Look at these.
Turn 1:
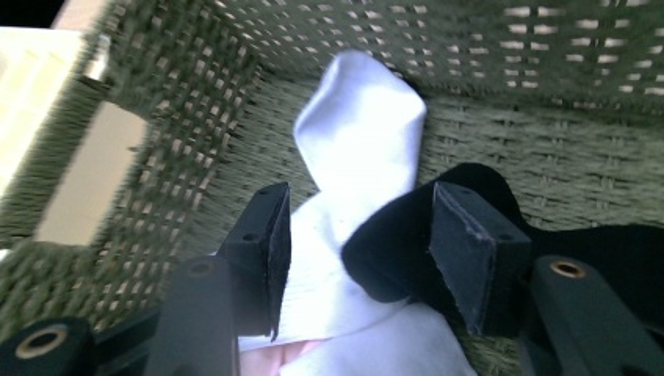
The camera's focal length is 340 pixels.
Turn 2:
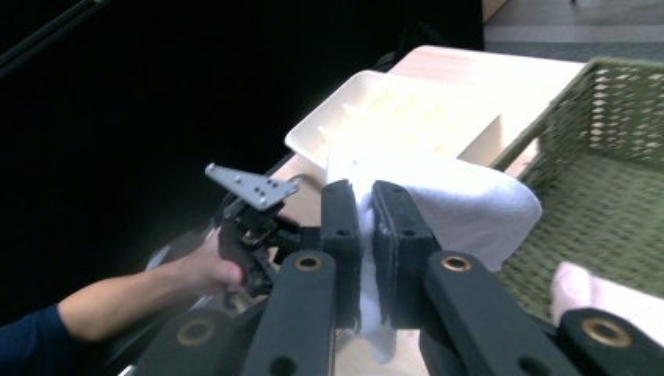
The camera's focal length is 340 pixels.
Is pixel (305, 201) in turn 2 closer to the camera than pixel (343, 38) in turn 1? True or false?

false

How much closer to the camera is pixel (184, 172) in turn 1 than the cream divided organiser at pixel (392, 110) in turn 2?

31.7 centimeters

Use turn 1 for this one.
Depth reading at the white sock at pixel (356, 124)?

21.2 centimeters

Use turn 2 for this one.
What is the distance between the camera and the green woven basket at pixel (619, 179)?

35.5 centimeters

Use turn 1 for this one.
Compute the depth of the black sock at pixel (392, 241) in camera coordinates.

14.6 centimeters

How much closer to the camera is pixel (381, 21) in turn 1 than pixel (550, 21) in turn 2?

142.3 centimeters

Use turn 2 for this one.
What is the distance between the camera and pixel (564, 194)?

37.1 centimeters

